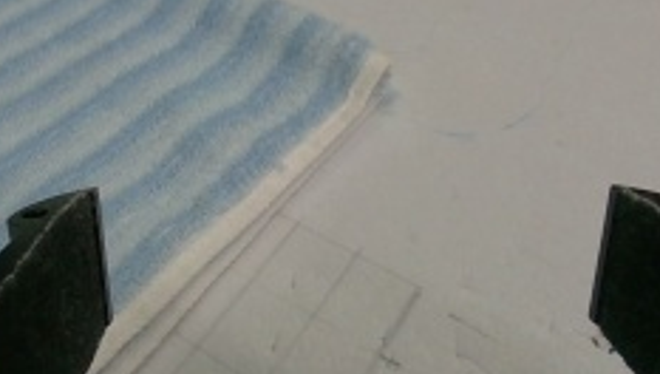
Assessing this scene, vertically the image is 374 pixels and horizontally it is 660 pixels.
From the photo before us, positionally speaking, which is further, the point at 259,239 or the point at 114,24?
the point at 114,24

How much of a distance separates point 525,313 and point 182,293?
9.2 cm

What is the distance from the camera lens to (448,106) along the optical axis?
0.225 m

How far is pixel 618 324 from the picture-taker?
98 millimetres

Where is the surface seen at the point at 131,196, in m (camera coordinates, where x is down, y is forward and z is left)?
(0.003, 0.181, 0.059)

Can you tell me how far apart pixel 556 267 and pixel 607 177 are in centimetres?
4.6

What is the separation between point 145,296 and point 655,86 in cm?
20.3

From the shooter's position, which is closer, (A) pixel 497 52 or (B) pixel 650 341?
(B) pixel 650 341

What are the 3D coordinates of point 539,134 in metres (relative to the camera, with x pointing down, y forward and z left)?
(-0.018, 0.219, -0.072)

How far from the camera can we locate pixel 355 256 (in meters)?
0.176

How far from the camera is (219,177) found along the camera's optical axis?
0.626 ft

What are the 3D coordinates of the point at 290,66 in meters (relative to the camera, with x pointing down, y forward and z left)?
(-0.045, 0.232, 0.015)

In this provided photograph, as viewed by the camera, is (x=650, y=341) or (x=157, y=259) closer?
(x=650, y=341)

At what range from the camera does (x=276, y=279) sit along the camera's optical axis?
169 millimetres

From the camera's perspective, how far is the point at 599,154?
215 mm

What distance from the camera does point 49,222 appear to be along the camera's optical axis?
3.25 inches

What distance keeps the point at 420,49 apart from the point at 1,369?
208 millimetres

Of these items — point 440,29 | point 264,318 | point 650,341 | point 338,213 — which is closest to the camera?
point 650,341

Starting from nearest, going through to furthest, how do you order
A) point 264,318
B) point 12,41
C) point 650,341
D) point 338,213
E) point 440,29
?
point 650,341 < point 264,318 < point 338,213 < point 12,41 < point 440,29

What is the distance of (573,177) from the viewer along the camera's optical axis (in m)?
0.206

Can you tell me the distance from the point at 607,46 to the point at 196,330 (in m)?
0.203

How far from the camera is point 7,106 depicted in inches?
7.91

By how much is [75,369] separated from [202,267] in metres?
0.083
